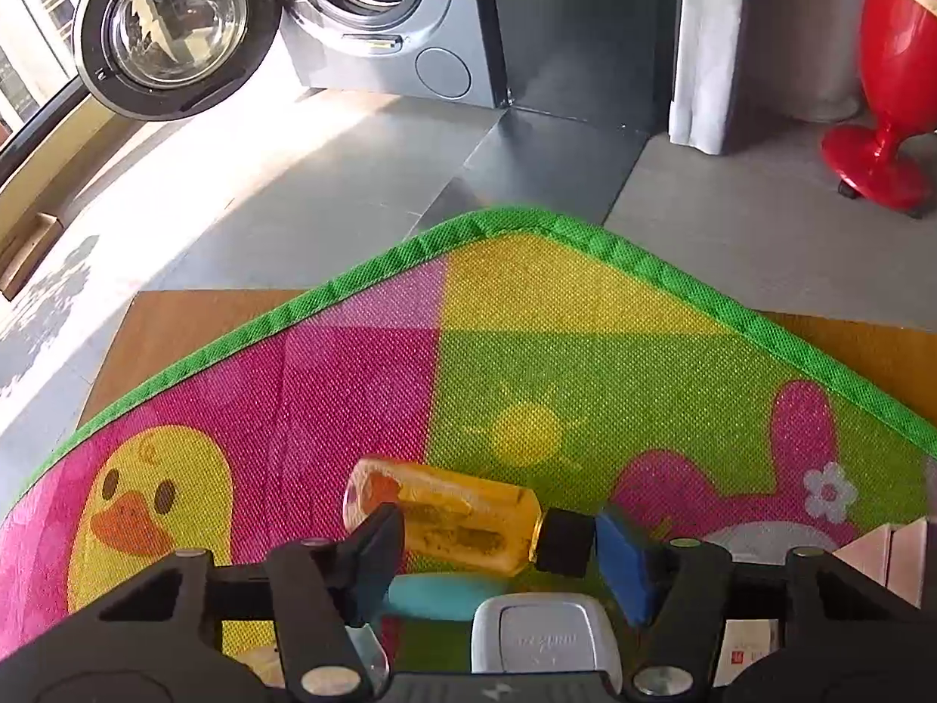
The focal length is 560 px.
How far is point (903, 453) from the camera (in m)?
0.174
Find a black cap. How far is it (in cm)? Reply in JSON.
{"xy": [567, 532], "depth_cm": 14.6}
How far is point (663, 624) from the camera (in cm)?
7.1
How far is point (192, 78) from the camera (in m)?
1.042
